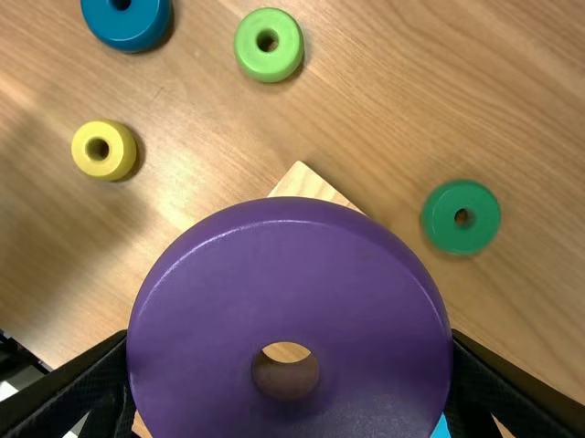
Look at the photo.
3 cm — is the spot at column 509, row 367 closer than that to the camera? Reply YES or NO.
NO
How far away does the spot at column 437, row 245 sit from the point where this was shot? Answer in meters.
0.274 m
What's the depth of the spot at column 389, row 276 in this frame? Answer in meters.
0.073 m
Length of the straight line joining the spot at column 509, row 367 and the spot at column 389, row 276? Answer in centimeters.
2.9 cm
